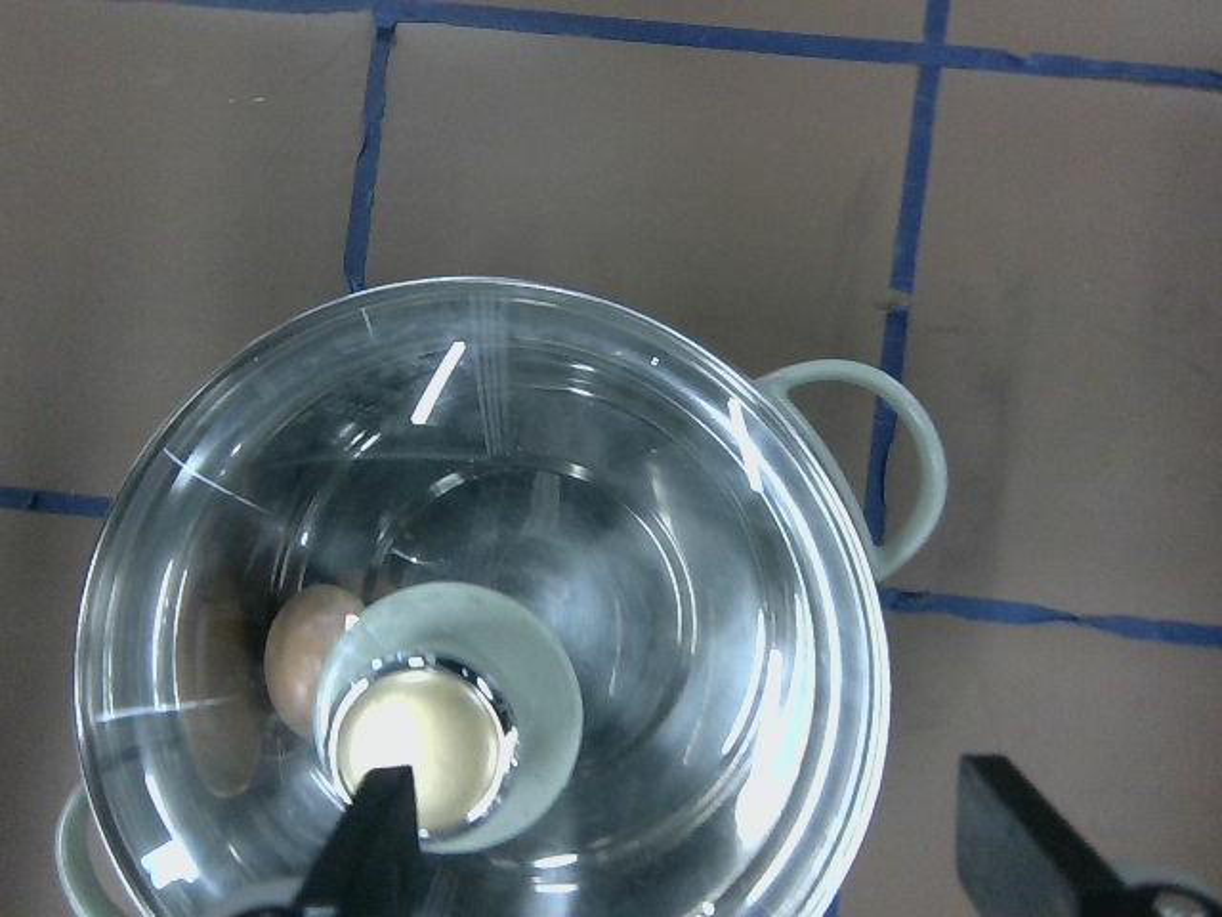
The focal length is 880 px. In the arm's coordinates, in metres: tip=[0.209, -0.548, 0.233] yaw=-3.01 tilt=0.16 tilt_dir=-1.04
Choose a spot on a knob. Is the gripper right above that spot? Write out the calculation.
Knob: pixel (443, 717)
Going straight down, the gripper lands at: (679, 634)
Offset right in the picture ≈ -0.053 m
Offset up in the picture ≈ 0.004 m
Picture right, in the arm's axes = (cos(yaw), sin(yaw)) = (cos(-3.01), sin(-3.01)) = (-0.991, -0.131)
Picture up, in the arm's axes = (-sin(yaw), cos(yaw)) = (0.131, -0.991)
Move = offset right × picture right + offset up × picture up = -0.053 × (-0.991, -0.131) + 0.004 × (0.131, -0.991) = (0.053, 0.003) m
New position = tip + move = (0.209, -0.548) + (0.053, 0.003) = (0.262, -0.545) m
Distance to move = √(0.053² + 0.003²) = 0.053 m
Lined up (within 0.02 m)? 0.053 ≥ 0.02, so no
